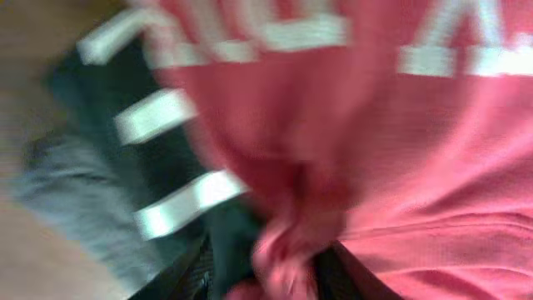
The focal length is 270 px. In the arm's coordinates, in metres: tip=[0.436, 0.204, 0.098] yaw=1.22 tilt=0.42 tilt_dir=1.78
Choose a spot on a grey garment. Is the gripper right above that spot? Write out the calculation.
Grey garment: at (69, 188)
Where the gripper would land: (246, 218)
Gap right in the picture ≈ -0.078 m
Gap up in the picture ≈ 0.003 m
Picture right, in the arm's axes = (cos(yaw), sin(yaw)) = (cos(1.22), sin(1.22)) = (0.344, 0.939)
Picture up, in the arm's axes = (-sin(yaw), cos(yaw)) = (-0.939, 0.344)
Move = gap right * picture right + gap up * picture up = -0.078 * (0.344, 0.939) + 0.003 * (-0.939, 0.344) = (-0.030, -0.072) m
Goal = tip + move = (0.436, 0.204) + (-0.030, -0.072) = (0.406, 0.132) m
Length of the move = sqrt((-0.030)^2 + (-0.072)^2) = 0.078 m
Lined up (within 0.02 m)? 0.078 >= 0.02, so no
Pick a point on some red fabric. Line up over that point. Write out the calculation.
Red fabric: at (346, 136)
Where the gripper would land: (246, 218)
Gap right in the picture ≈ 0.042 m
Gap up in the picture ≈ 0.034 m
Picture right, in the arm's axes = (cos(yaw), sin(yaw)) = (cos(1.22), sin(1.22)) = (0.344, 0.939)
Picture up, in the arm's axes = (-sin(yaw), cos(yaw)) = (-0.939, 0.344)
Move = gap right * picture right + gap up * picture up = 0.042 * (0.344, 0.939) + 0.034 * (-0.939, 0.344) = (-0.017, 0.051) m
Goal = tip + move = (0.436, 0.204) + (-0.017, 0.051) = (0.419, 0.255) m
Length of the move = sqrt((-0.017)^2 + 0.051^2) = 0.054 m
Lined up to begin with (within 0.02 m)? 0.054 >= 0.02, so no
